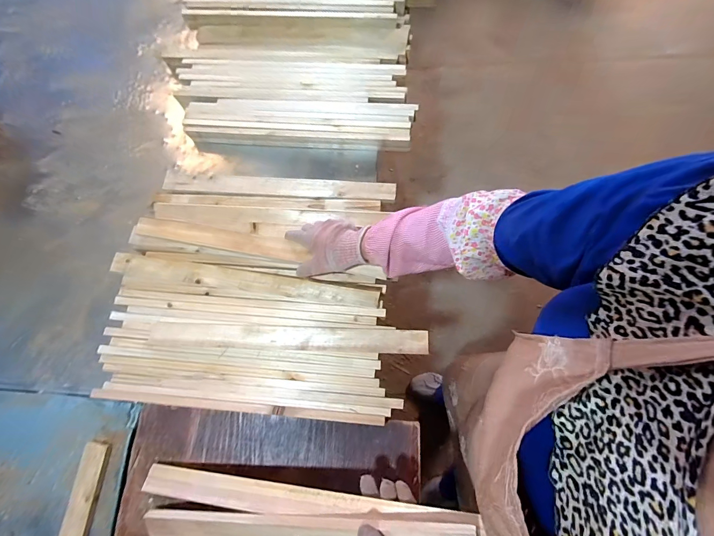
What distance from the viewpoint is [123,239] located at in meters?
0.691

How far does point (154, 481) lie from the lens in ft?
1.768

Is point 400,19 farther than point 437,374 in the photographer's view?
No

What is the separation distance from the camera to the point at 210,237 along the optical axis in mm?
631

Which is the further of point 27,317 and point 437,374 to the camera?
point 437,374

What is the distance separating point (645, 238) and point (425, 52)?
1.822 m

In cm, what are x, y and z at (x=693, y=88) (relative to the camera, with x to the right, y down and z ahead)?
(152.7, -81.3, 154.3)

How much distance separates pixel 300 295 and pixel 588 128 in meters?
1.756

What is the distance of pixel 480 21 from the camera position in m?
1.658

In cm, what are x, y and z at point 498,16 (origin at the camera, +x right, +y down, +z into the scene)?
(68.8, -122.6, 165.7)

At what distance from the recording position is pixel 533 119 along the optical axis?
1.673m

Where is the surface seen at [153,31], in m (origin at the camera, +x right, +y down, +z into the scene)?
(-0.518, -0.601, 0.866)

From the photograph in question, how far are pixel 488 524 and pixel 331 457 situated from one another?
359 mm

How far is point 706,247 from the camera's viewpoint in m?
0.178

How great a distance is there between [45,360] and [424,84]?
1754 millimetres

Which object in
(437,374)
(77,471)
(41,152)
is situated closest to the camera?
(77,471)

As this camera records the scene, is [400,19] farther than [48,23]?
No

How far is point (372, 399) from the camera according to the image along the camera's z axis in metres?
0.573

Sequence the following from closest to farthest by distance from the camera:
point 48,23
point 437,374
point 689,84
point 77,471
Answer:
1. point 77,471
2. point 48,23
3. point 437,374
4. point 689,84

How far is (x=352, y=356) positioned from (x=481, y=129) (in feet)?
4.973

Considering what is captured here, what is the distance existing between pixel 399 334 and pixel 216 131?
0.576 m

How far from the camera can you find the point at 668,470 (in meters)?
0.178

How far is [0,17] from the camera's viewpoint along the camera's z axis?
866 millimetres
